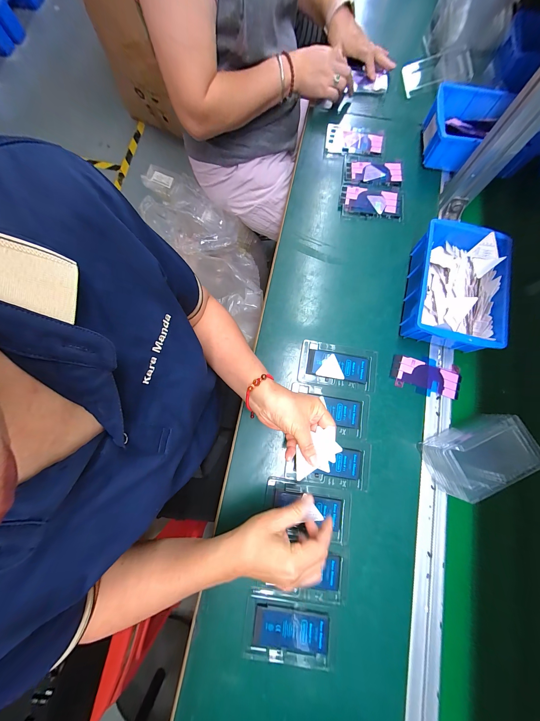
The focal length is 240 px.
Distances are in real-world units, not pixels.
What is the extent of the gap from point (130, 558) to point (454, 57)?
3.544ft

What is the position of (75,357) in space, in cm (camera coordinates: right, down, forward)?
(-13.1, -0.2, 16.3)

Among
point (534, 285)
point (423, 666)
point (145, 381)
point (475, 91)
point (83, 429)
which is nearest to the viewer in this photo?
point (83, 429)

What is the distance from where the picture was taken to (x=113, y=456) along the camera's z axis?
21.5 centimetres

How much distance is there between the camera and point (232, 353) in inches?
14.52

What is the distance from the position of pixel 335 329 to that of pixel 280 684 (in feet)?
1.681

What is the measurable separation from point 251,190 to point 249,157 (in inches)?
2.83

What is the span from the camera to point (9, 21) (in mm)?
1452

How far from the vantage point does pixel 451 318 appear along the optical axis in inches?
15.30

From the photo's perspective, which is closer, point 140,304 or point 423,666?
point 140,304

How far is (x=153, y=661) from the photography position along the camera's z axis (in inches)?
35.61

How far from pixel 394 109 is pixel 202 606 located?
99.9 cm

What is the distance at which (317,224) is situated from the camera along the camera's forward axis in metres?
0.474

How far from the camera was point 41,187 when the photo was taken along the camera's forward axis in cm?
15.8

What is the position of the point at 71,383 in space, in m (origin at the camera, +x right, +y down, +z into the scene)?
(-0.137, 0.016, 0.167)

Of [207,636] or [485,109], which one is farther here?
[485,109]

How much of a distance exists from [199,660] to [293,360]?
1.456 feet

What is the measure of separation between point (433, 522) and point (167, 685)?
1.168 metres

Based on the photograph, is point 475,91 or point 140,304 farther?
point 475,91

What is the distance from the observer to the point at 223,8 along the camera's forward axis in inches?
15.87

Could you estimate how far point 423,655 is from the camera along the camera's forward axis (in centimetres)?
33.8

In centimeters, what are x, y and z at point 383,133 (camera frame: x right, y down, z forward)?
(24.0, -48.0, 51.0)

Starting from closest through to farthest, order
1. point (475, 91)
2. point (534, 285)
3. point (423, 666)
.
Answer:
point (423, 666) → point (475, 91) → point (534, 285)
